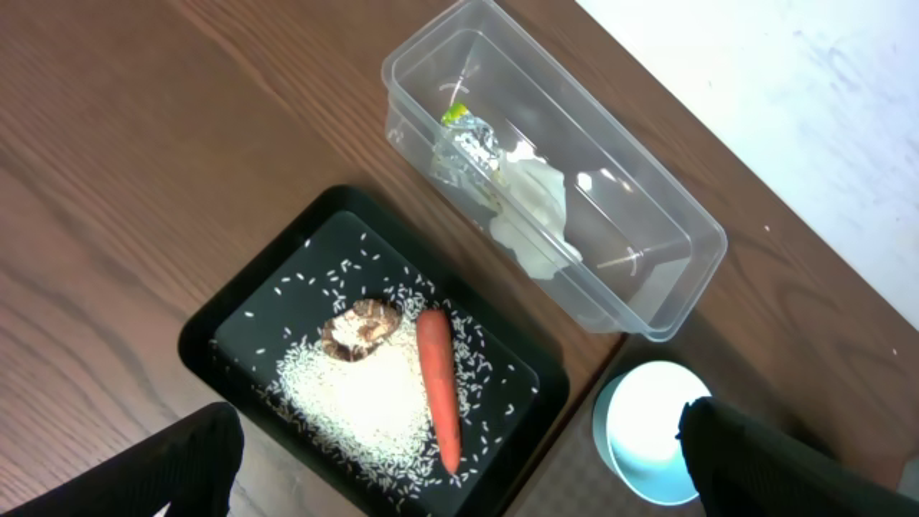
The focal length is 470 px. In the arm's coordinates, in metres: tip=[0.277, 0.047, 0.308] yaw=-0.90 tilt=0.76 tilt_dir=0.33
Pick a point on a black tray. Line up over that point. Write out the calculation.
Black tray: at (224, 335)
Where the gripper would land: (347, 388)
Gap right in the picture ≈ -0.098 m
Gap up in the picture ≈ 0.041 m
Picture right, in the arm's axes = (cos(yaw), sin(yaw)) = (cos(-0.90), sin(-0.90)) = (0.622, -0.783)
Picture up, in the arm's axes = (-sin(yaw), cos(yaw)) = (0.783, 0.622)
Move = gap right × picture right + gap up × picture up = -0.098 × (0.622, -0.783) + 0.041 × (0.783, 0.622) = (-0.029, 0.102) m
Target = tip + move = (0.277, 0.047) + (-0.029, 0.102) = (0.248, 0.149) m
Length of the move = √((-0.029)² + 0.102²) = 0.106 m
Lined up already (within 0.02 m)? 0.106 ≥ 0.02, so no
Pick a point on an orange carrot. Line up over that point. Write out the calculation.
Orange carrot: at (435, 346)
Where the gripper would land: (347, 388)
Gap right in the picture ≈ 0.069 m
Gap up in the picture ≈ 0.035 m
Picture right, in the arm's axes = (cos(yaw), sin(yaw)) = (cos(-0.90), sin(-0.90)) = (0.622, -0.783)
Picture up, in the arm's axes = (-sin(yaw), cos(yaw)) = (0.783, 0.622)
Move = gap right × picture right + gap up × picture up = 0.069 × (0.622, -0.783) + 0.035 × (0.783, 0.622) = (0.070, -0.032) m
Target = tip + move = (0.277, 0.047) + (0.070, -0.032) = (0.347, 0.015) m
Length of the move = √(0.070² + (-0.032)²) = 0.077 m
Lined up already (within 0.02 m)? 0.077 ≥ 0.02, so no
